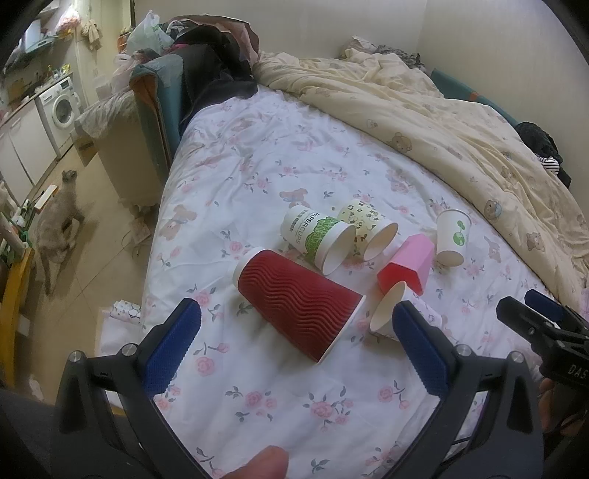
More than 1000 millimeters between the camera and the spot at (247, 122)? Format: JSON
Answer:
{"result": false}
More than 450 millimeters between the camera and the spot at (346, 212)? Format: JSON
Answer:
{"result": false}
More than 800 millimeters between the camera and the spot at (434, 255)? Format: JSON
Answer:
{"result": false}
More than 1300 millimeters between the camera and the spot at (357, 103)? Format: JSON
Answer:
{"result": false}
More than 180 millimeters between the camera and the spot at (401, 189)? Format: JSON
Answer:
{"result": true}
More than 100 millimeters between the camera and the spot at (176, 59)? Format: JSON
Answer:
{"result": true}
